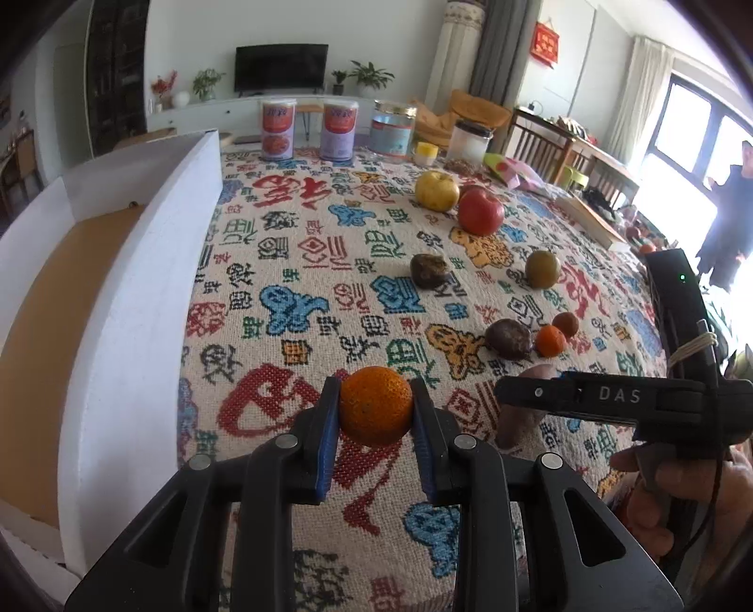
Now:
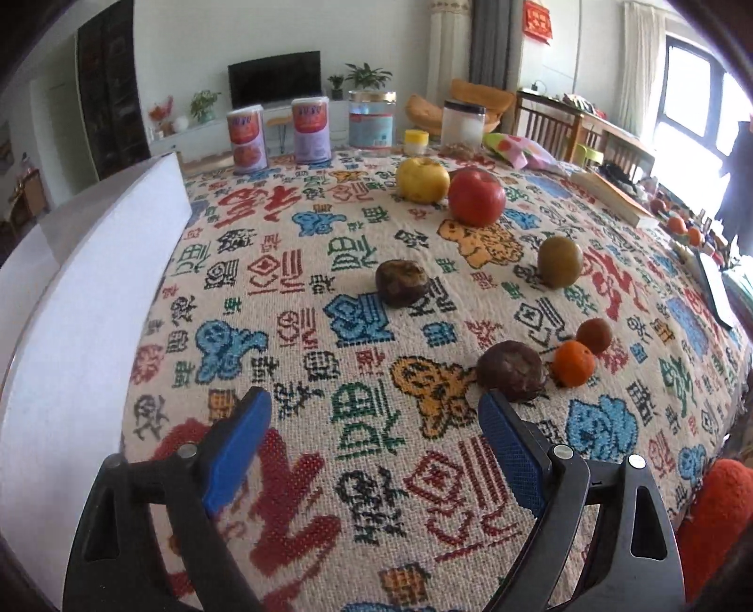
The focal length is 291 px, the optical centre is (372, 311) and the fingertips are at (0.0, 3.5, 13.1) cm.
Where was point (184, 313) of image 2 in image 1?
[242, 277]
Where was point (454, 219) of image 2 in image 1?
[461, 227]
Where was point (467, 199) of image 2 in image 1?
[474, 213]
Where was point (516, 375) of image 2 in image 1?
[514, 340]
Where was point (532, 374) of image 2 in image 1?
[524, 340]
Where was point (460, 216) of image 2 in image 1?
[467, 226]
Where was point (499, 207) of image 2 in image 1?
[498, 223]
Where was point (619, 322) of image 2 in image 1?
[585, 320]
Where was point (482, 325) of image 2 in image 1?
[485, 308]
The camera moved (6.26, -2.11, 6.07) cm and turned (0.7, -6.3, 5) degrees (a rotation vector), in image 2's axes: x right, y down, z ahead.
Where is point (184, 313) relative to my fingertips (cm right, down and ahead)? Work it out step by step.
In image 1: (242, 277)
Lens distortion: too large to triangulate
Estimated depth ~ 21.0 cm
Right of the camera ~ -16.0 cm
Down from the camera ~ 0.1 cm
Offset = (right, down, depth) - fingertips = (-16.0, 0.1, 21.0) - (0.0, 3.5, 13.1) = (-16.0, -3.4, 7.9) cm
Between the fingers? no
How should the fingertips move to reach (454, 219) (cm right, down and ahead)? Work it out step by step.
In image 1: (461, 227)
Lens distortion: small
Without the rotation = (461, 227) rotated by (-0.7, 6.3, -5) degrees = (489, 218)
Shift in x = 489 - 454 = 35 px
Pixels from centre = 489 - 372 = 117 px
Depth = (focal length * move right - pixels from centre * move ahead) / shift = (291 * 6.26 - 117 * 6.07) / 35 = (1821.66 - 710.19) / 35 = 1111.47 / 35 = 31.8 cm
Right of the camera ~ 9.5 cm
Down from the camera ~ -10.8 cm
Offset = (right, down, depth) - fingertips = (9.5, -10.8, 31.8) - (0.0, 3.5, 13.1) = (9.5, -14.3, 18.7) cm
Between the fingers? no
